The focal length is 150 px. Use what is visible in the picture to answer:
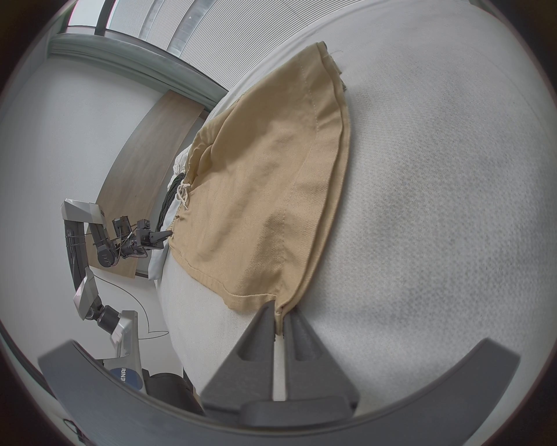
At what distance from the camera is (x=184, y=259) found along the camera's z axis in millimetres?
226

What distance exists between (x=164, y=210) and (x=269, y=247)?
0.619 m

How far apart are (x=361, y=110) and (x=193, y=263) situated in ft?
0.806

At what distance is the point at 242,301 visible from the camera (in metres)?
0.090

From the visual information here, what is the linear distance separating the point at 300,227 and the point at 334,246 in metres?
0.019

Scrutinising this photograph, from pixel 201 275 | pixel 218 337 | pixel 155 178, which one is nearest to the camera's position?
pixel 218 337

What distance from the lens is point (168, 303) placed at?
269 millimetres

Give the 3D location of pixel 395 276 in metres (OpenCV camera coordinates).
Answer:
(0.044, 0.020, 0.045)

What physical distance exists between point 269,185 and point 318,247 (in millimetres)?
66

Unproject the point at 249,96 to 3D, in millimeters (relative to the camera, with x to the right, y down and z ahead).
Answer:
(-26, -120, 116)

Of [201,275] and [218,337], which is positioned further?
[201,275]

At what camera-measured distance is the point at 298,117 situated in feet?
0.320

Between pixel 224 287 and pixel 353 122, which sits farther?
pixel 224 287

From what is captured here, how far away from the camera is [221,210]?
166 millimetres

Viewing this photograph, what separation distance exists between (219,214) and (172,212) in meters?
0.437

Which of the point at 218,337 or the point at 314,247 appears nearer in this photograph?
the point at 314,247

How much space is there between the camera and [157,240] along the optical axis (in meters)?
0.353

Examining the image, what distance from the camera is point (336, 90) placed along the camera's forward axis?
0.073m

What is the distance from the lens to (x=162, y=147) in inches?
34.25

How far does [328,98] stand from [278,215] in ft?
0.264

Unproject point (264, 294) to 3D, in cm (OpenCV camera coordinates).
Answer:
(-0.8, 4.2, 8.5)

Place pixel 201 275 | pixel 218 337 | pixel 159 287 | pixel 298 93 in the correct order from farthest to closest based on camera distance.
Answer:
1. pixel 159 287
2. pixel 201 275
3. pixel 218 337
4. pixel 298 93

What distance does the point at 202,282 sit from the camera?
157 millimetres
